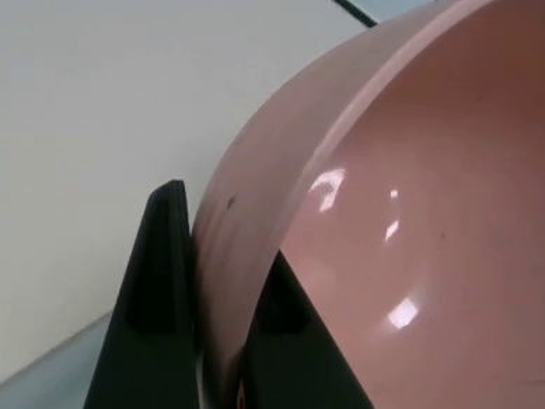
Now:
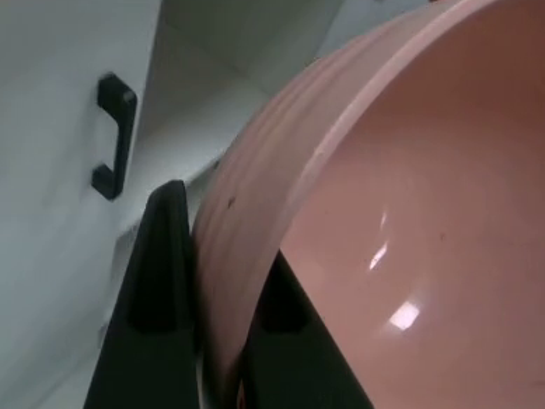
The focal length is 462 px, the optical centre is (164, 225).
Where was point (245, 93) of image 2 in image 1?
hidden
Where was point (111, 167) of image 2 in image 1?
hidden
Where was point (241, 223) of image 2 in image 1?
on the gripper
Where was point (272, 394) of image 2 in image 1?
on the gripper
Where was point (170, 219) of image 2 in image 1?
on the gripper
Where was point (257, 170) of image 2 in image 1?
on the gripper
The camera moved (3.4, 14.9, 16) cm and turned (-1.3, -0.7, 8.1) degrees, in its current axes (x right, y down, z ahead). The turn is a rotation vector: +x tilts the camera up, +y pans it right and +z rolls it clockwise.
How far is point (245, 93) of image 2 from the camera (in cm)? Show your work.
In image 1: hidden, so can't triangulate
Depth ≈ 69.5 cm
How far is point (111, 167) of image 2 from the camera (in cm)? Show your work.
In image 1: hidden, so can't triangulate
Depth ≈ 34.2 cm
